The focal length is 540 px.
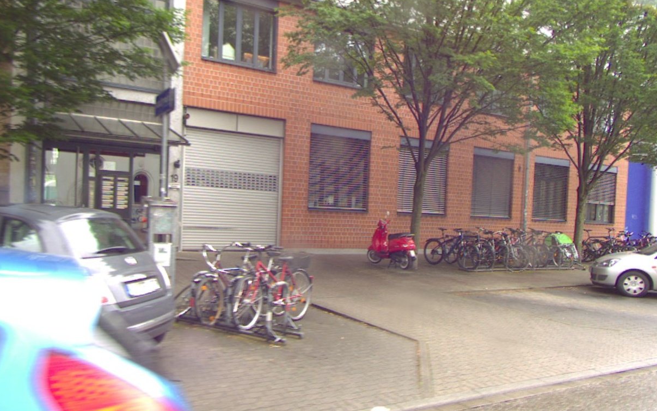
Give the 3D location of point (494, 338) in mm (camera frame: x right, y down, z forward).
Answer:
(2124, 1655, 7205)

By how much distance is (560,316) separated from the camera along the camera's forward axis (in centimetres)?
945

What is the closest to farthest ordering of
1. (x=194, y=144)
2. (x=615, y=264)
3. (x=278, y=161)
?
(x=615, y=264)
(x=194, y=144)
(x=278, y=161)

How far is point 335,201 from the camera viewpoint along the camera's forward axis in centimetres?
1707

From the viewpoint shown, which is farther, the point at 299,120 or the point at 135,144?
the point at 299,120

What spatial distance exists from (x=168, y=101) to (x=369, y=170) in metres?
11.5

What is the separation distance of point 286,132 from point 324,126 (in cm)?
140

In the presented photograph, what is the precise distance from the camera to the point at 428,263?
1483 centimetres

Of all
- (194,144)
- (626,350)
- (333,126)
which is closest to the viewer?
(626,350)

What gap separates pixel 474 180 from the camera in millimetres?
21053

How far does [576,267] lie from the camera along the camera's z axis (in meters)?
16.8

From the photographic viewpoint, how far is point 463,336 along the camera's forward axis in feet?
23.5

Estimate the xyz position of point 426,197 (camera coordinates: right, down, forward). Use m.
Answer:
(3.38, -0.26, 19.55)

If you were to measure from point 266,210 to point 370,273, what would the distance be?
4.62m

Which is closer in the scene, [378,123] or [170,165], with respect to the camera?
[170,165]

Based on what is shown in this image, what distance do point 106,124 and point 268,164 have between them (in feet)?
15.7

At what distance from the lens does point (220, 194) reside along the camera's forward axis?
14865 millimetres

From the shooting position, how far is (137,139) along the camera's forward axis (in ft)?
38.7

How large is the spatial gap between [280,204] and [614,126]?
9.56 m

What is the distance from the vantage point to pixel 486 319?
27.6 feet

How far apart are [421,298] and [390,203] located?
28.6 ft

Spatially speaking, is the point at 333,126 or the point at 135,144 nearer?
the point at 135,144

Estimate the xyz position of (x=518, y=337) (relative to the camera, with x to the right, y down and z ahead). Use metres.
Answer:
(2.54, 1.73, 7.58)
